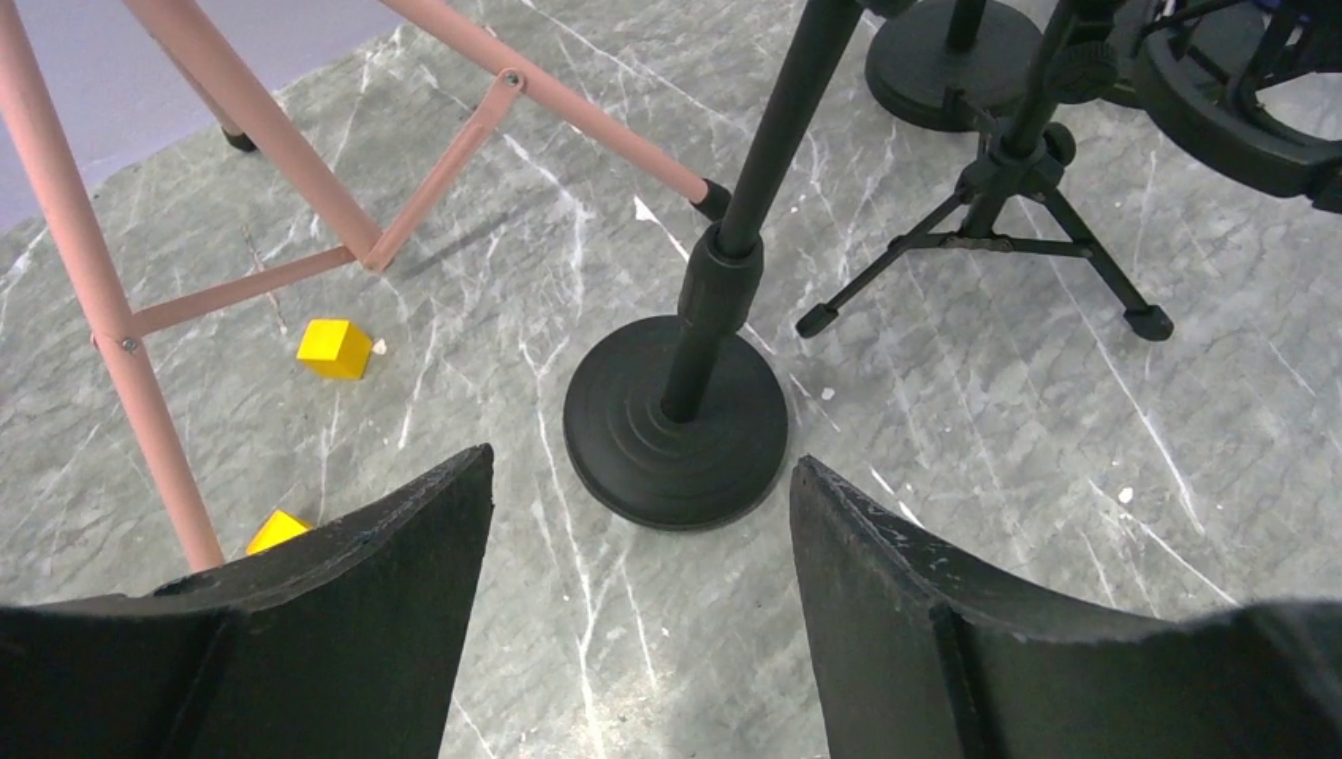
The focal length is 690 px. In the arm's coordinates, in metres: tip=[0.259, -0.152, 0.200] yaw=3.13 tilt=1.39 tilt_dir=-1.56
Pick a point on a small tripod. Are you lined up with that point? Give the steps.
Small tripod: pixel (1027, 146)
Where the gripper would land, going straight down: (706, 616)
Error right in the picture ≈ 0.147 m
Error up in the picture ≈ 0.170 m
Picture right, in the arm's axes = (cos(yaw), sin(yaw)) = (cos(3.13), sin(3.13)) = (-1.000, 0.012)
Picture up, in the arm's axes = (-sin(yaw), cos(yaw)) = (-0.012, -1.000)
Move = error right · picture right + error up · picture up = 0.147 · (-1.000, 0.012) + 0.170 · (-0.012, -1.000) = (-0.149, -0.168) m
Goal = tip + move = (0.259, -0.152) + (-0.149, -0.168) = (0.110, -0.320) m
Distance to move = √((-0.149)² + (-0.168)²) = 0.225 m
Lined up (within 0.02 m)? 0.225 ≥ 0.02, so no
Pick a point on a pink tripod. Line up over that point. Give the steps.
Pink tripod: pixel (253, 122)
Where the gripper would land, going straight down: (706, 616)
Error right in the picture ≈ -0.181 m
Error up in the picture ≈ 0.182 m
Picture right, in the arm's axes = (cos(yaw), sin(yaw)) = (cos(3.13), sin(3.13)) = (-1.000, 0.012)
Picture up, in the arm's axes = (-sin(yaw), cos(yaw)) = (-0.012, -1.000)
Move = error right · picture right + error up · picture up = -0.181 · (-1.000, 0.012) + 0.182 · (-0.012, -1.000) = (0.179, -0.184) m
Goal = tip + move = (0.259, -0.152) + (0.179, -0.184) = (0.438, -0.336) m
Distance to move = √(0.179² + (-0.184)²) = 0.257 m
Lined up already (within 0.02 m)? 0.257 ≥ 0.02, so no
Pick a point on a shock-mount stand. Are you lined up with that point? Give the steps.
Shock-mount stand: pixel (673, 404)
Where the gripper would land, going straight down: (706, 616)
Error right in the picture ≈ -0.010 m
Error up in the picture ≈ 0.088 m
Picture right, in the arm's axes = (cos(yaw), sin(yaw)) = (cos(3.13), sin(3.13)) = (-1.000, 0.012)
Picture up, in the arm's axes = (-sin(yaw), cos(yaw)) = (-0.012, -1.000)
Move = error right · picture right + error up · picture up = -0.010 · (-1.000, 0.012) + 0.088 · (-0.012, -1.000) = (0.009, -0.088) m
Goal = tip + move = (0.259, -0.152) + (0.009, -0.088) = (0.268, -0.240) m
Distance to move = √(0.009² + (-0.088)²) = 0.088 m
Lined up (within 0.02 m)? 0.088 ≥ 0.02, so no
